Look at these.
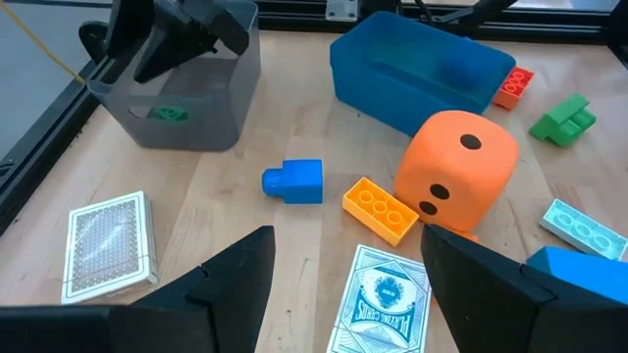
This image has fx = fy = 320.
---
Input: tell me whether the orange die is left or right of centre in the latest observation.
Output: right
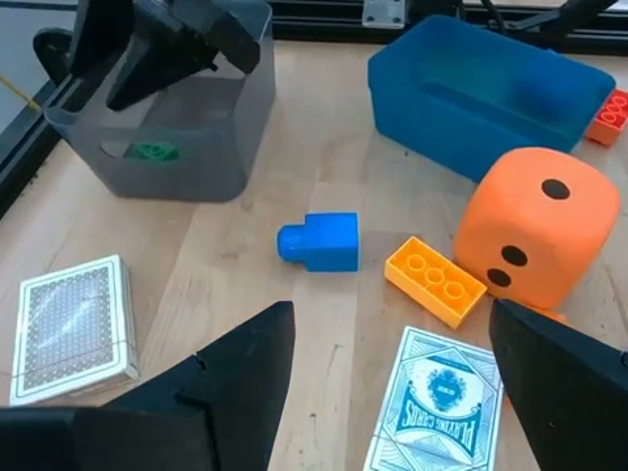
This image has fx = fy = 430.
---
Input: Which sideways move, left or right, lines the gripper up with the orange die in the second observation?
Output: right
